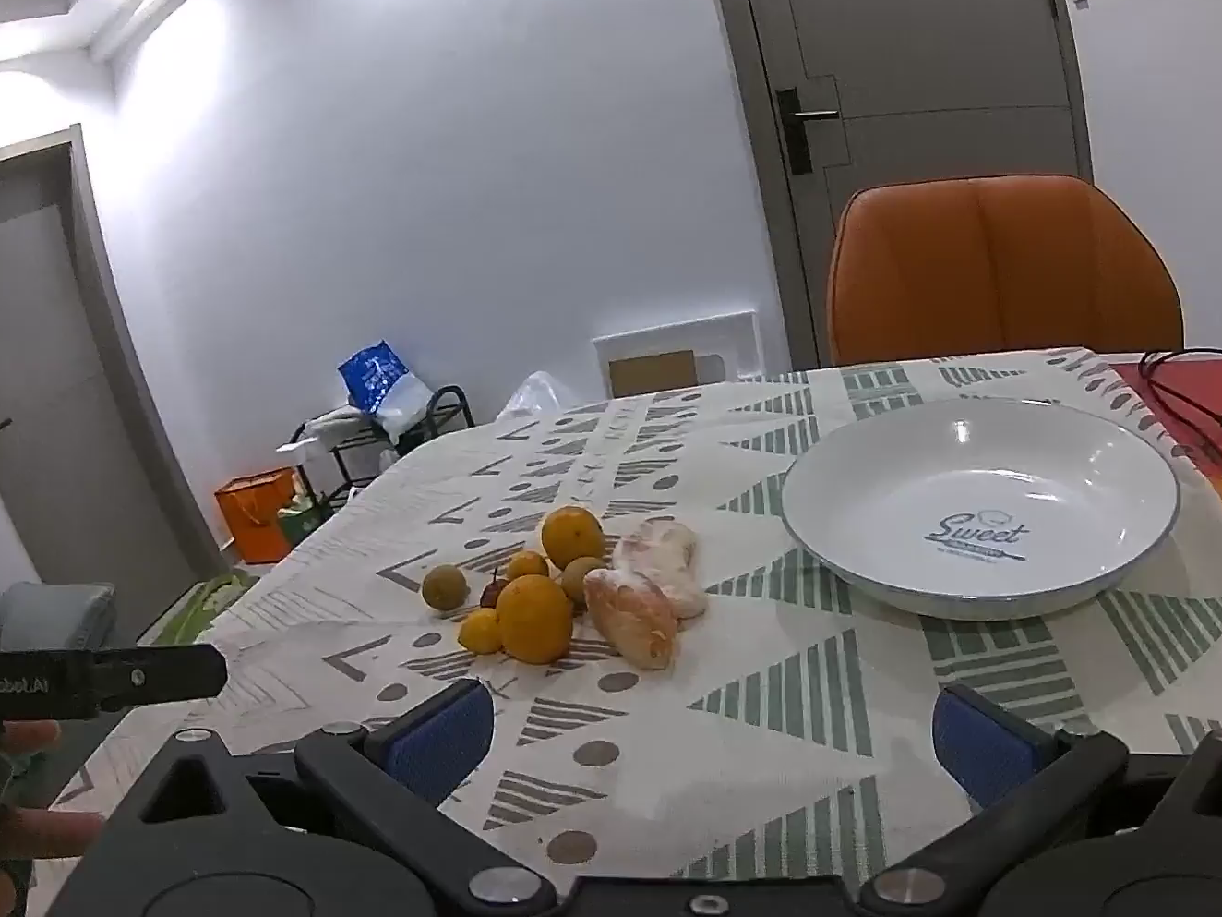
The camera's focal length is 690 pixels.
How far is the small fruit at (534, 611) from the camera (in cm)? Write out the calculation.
True size ≈ 4.3 cm
Opposite edges: (534, 574), (534, 663)
Apparent size = 663 − 574 = 89 px
Depth = focal length × true size ÷ apparent size = 690 × 4.3 ÷ 89 = 33.3 cm
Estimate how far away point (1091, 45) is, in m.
1.18
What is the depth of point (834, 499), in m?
0.38
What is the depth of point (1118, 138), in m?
1.23
